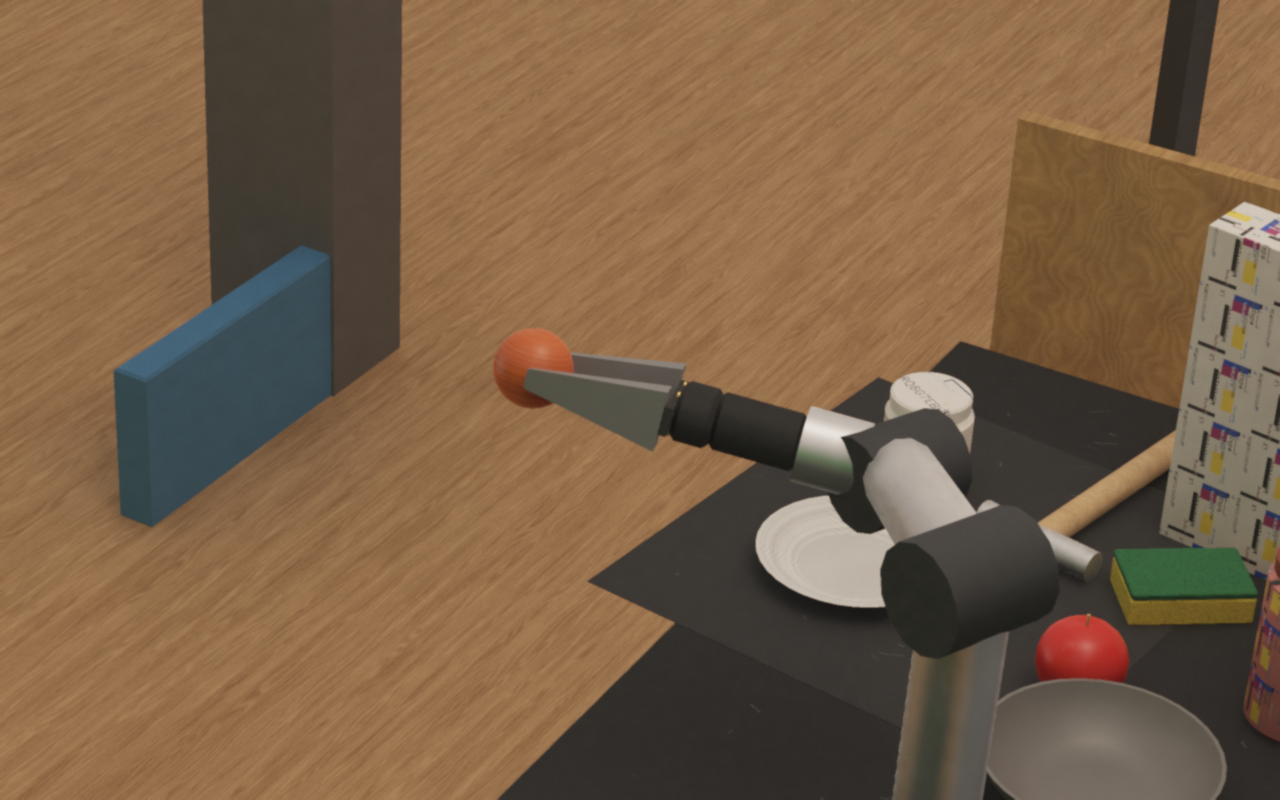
Question: Which is at less depth: the ball near (526,357) or pixel (267,709)?
[A] pixel (267,709)
[B] the ball near (526,357)
Answer: [B]

Question: Which is at less depth: pixel (817,584) or pixel (404,49)?
[A] pixel (817,584)
[B] pixel (404,49)
Answer: [A]

Question: Please compute the straight-line distance between the sponge near (1183,586) and the ball near (526,357).
[A] 1.11 m
[B] 0.62 m
[C] 0.35 m
Answer: [B]

Question: distance from camera to the sponge near (1183,586)?
[A] 2.40 m
[B] 1.13 m
Answer: [A]

Question: Pixel (1277,732) is how far from the camera?
[A] 4.18 m
[B] 2.26 m
[C] 1.23 m
Answer: [B]

Question: Now find how far pixel (817,584) is from pixel (267,709).
[A] 0.81 m
[B] 1.38 m
Answer: [B]

